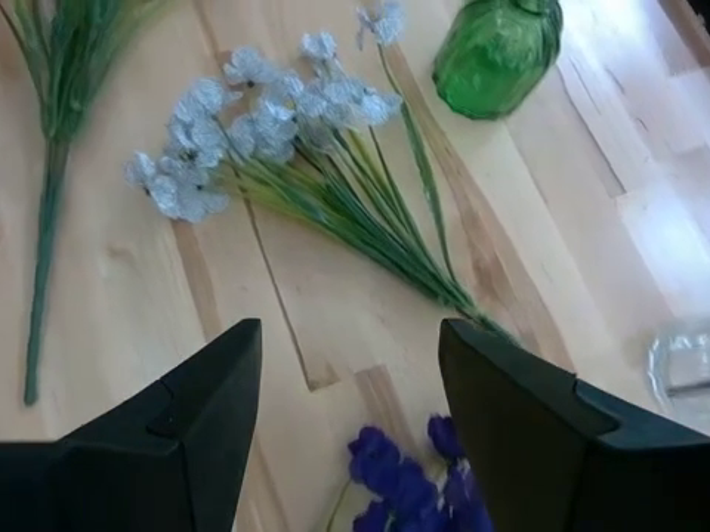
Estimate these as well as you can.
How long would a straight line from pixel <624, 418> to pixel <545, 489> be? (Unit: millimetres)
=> Roughly 15mm
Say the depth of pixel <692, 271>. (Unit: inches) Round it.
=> Roughly 12in
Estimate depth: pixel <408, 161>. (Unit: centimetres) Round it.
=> Roughly 30cm
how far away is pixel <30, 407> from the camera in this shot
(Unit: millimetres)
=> Roughly 227mm
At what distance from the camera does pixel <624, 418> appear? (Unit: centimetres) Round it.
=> Roughly 7cm
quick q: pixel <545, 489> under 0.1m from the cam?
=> Yes
